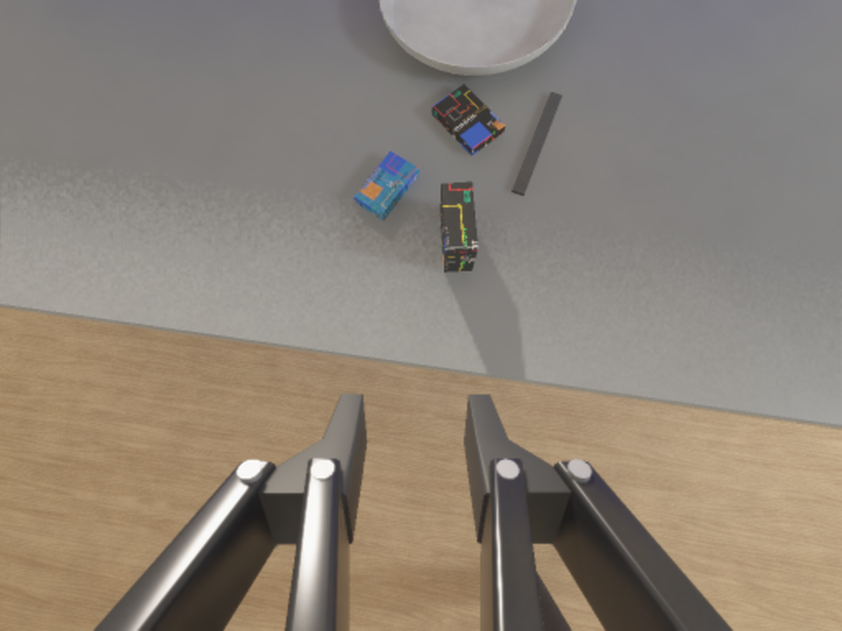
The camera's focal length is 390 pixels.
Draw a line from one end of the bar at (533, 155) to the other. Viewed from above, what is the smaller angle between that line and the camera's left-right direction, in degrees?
68°
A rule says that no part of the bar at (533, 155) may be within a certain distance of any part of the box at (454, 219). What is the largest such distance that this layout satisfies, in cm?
5.0 centimetres
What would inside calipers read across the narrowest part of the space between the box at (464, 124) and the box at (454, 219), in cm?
6.3 centimetres
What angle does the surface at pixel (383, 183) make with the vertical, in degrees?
90°
